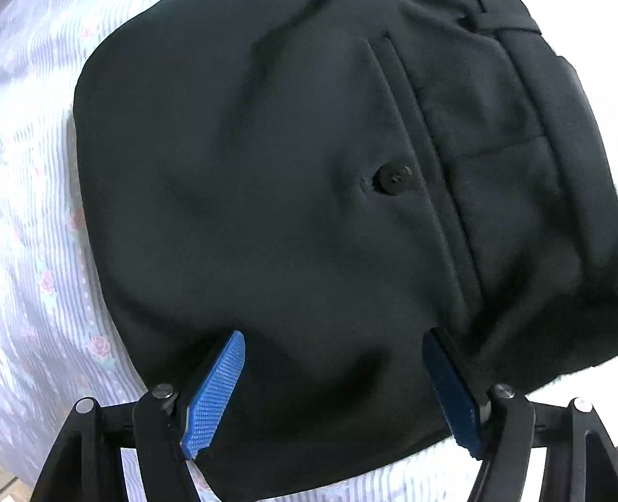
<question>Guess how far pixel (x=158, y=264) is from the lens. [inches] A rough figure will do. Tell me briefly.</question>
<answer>About 5 in.</answer>
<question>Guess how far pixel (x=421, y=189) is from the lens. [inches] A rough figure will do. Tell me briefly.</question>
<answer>About 6 in.</answer>
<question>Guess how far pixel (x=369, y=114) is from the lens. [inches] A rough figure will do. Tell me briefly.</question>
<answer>About 6 in.</answer>
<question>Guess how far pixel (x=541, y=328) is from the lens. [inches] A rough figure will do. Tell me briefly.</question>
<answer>About 5 in.</answer>
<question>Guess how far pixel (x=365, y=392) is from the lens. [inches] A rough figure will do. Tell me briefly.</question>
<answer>About 5 in.</answer>
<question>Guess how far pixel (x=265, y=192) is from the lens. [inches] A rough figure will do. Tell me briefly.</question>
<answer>About 6 in.</answer>
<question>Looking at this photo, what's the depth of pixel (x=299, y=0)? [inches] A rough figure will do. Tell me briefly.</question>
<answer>Looks like 5 in.</answer>
